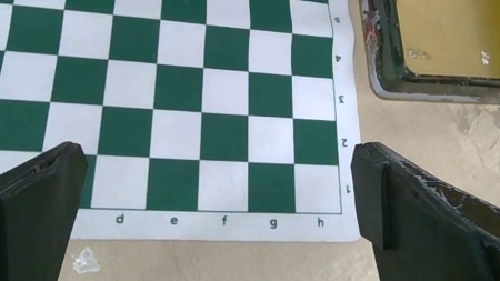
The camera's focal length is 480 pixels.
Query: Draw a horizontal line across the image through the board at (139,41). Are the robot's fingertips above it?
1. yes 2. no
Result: 2
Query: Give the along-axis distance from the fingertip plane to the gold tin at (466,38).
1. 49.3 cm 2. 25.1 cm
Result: 2
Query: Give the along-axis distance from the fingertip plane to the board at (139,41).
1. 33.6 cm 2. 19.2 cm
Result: 2
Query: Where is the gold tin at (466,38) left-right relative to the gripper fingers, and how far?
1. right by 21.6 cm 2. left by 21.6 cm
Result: 1
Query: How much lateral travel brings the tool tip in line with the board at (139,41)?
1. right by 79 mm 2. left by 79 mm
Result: 2
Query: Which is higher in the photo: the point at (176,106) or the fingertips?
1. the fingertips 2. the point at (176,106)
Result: 2
